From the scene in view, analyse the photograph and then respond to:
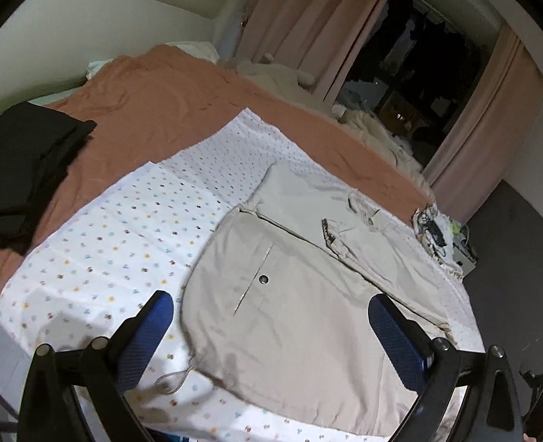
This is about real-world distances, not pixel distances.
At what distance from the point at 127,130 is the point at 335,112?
53.45 inches

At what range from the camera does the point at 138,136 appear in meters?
0.493

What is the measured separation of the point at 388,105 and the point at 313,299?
250.5cm

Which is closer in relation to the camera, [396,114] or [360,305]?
[360,305]

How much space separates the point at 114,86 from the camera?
54.8 cm

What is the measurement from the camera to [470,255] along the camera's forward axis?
4.582 ft

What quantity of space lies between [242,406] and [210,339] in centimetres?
9.0

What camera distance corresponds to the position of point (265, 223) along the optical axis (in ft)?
1.558

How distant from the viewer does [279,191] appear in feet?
1.946

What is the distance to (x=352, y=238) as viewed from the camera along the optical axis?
0.577 meters

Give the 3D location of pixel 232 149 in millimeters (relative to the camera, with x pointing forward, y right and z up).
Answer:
(677, -116, 214)

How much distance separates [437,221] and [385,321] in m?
1.174

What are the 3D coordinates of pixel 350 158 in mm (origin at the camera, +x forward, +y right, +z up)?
(932, 332, 266)

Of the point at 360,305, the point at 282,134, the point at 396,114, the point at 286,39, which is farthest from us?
the point at 396,114

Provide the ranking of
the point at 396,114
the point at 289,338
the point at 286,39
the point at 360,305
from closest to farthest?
the point at 289,338, the point at 360,305, the point at 286,39, the point at 396,114

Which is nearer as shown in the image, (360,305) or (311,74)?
(360,305)

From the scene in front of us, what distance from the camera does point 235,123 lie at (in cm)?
76.7

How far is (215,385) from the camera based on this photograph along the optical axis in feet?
0.698

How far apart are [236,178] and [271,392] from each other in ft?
1.525

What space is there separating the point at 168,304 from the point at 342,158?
0.940 m

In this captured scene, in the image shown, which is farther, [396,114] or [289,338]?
[396,114]

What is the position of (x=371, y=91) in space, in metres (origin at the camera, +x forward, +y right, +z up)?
(2.053, 1.057, 1.373)

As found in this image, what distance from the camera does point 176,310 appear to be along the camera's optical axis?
262 mm
